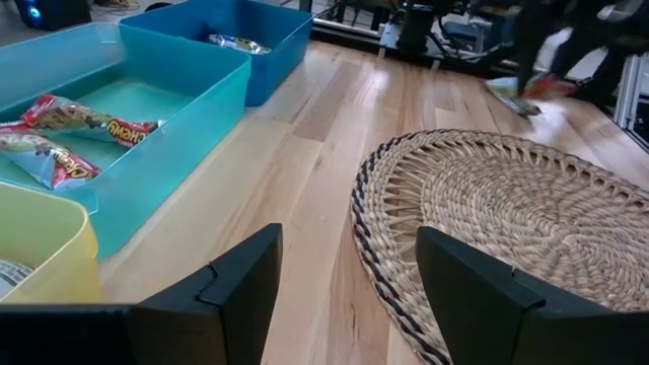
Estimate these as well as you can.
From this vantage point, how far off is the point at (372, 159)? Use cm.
34.8 cm.

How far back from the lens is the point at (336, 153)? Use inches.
14.0 in.

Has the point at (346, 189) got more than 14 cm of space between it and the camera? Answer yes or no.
Yes.

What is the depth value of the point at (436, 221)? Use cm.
28.6 cm.

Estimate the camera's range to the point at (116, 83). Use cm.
40.3 cm.

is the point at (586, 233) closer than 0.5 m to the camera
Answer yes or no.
Yes.

